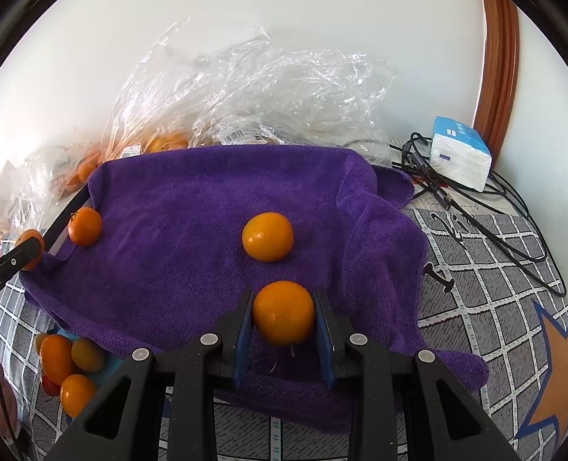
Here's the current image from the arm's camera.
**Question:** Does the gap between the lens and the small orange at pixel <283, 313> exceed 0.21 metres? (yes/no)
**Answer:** no

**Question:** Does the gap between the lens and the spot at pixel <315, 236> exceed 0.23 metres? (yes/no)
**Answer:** no

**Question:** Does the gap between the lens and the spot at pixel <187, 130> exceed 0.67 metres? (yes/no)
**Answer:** no

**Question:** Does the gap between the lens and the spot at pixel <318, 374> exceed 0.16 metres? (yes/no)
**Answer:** no

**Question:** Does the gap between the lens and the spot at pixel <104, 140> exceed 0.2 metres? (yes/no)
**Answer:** yes

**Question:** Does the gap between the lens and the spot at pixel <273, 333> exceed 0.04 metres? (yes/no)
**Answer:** yes

